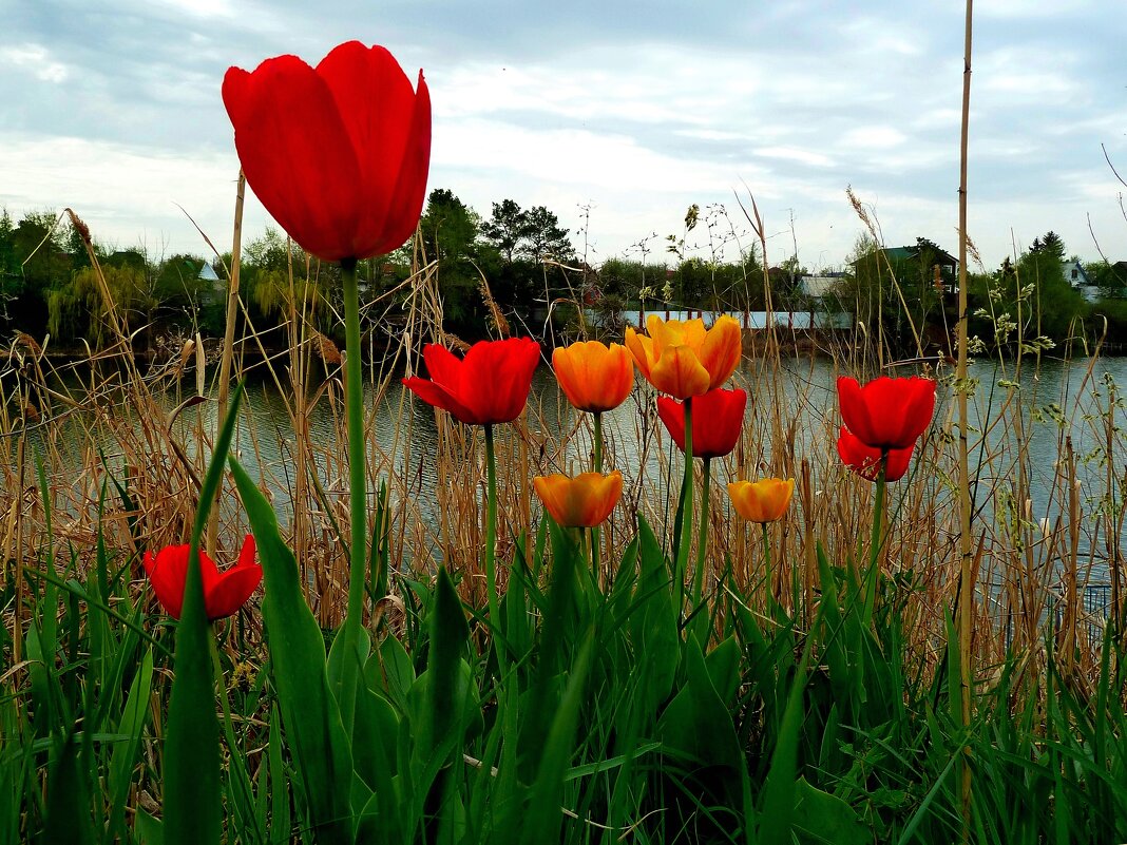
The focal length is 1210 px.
Input: Depth-wise, which is further back, the yellow tulip at <686, 353> or the tulip stem at <354, 492>? Use a full sentence.
Output: In this photo, of the yellow tulip at <686, 353> and the tulip stem at <354, 492>, the more distant one is the yellow tulip.
Input: How far should the jaws open to grab the red tulip at <333, 148>? Roughly is fine. Use a full sentence.
Output: The red tulip at <333, 148> measures 3 inches across.
Input: How long do you think the yellow tulip at <686, 353> is? Roughly is fine. Use a full sentence.
Output: Measured along its longest side, the yellow tulip at <686, 353> is about 2 inches.
Input: In the real world, how long is the tulip petal at <382, 142>? Roughly is fine. Use a full sentence.
Output: The maximum extent of the tulip petal at <382, 142> is roughly 3 inches.
Input: i need the depth for the tulip petal at <382, 142>
Roughly is fine. Use a full sentence.
Output: The tulip petal at <382, 142> sits 16 inches from the camera.
